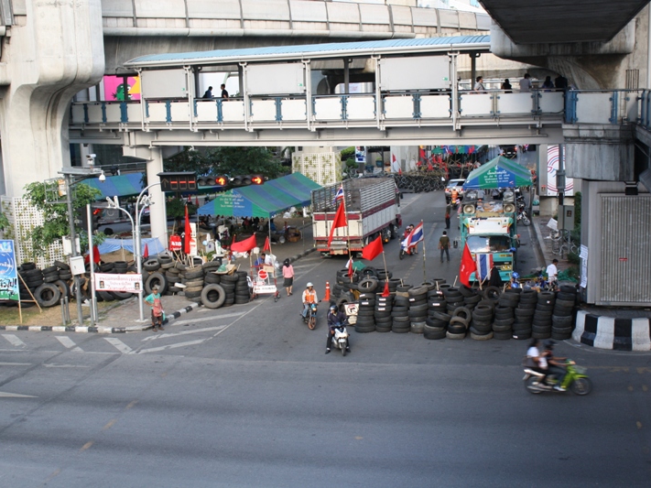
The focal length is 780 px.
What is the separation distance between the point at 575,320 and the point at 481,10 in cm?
6241

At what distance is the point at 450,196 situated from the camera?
4802 centimetres

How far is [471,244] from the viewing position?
1084 inches

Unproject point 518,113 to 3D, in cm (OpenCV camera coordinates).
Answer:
(637, -432, 2582)

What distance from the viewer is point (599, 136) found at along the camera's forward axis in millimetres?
20077

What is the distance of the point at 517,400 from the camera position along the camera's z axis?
1592 centimetres

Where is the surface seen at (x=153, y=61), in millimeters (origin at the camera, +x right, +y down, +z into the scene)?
(-7190, -7611, 32610)

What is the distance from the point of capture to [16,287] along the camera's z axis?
83.8 ft

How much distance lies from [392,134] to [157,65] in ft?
35.7

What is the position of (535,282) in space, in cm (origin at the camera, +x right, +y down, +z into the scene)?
(672, 123, 2511)

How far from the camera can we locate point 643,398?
15557mm

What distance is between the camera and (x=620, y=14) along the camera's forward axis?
16462 mm

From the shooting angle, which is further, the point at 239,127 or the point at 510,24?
the point at 239,127

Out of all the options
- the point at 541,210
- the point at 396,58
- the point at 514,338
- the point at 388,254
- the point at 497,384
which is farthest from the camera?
the point at 541,210

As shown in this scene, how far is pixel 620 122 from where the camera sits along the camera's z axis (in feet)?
64.3

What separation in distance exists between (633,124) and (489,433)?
9.32 metres

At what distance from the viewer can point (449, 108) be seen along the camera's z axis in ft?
88.7

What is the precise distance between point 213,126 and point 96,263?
7273 millimetres

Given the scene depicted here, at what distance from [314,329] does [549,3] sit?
1171cm

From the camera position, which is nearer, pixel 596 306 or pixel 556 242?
pixel 596 306

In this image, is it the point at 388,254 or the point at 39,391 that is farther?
the point at 388,254

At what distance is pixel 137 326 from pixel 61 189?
4928 millimetres

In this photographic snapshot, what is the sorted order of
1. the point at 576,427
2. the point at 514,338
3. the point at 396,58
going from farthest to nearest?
the point at 396,58
the point at 514,338
the point at 576,427
